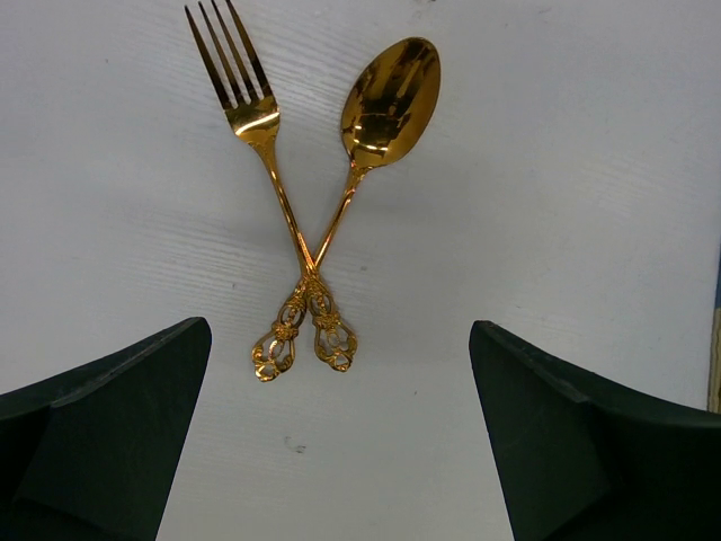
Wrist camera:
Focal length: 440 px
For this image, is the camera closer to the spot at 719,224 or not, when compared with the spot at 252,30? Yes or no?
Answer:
no
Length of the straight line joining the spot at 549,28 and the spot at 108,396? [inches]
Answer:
approx. 10.1 in
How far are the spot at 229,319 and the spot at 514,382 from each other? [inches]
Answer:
approx. 7.3 in
